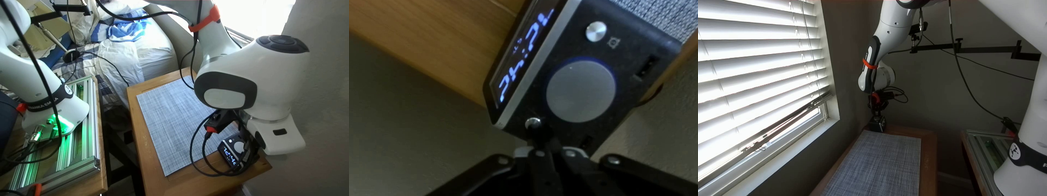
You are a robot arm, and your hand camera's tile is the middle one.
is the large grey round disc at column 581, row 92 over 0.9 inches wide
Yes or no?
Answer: yes
